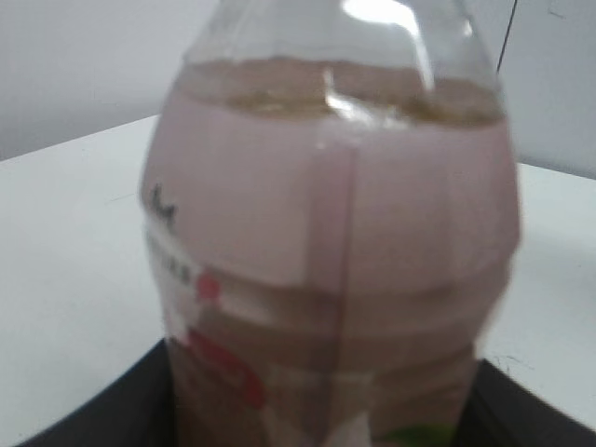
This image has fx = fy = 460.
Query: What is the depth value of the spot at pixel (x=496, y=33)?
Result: 44.4 cm
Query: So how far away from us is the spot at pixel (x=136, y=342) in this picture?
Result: 24.5 cm
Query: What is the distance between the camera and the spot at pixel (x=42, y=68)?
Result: 48.8 cm
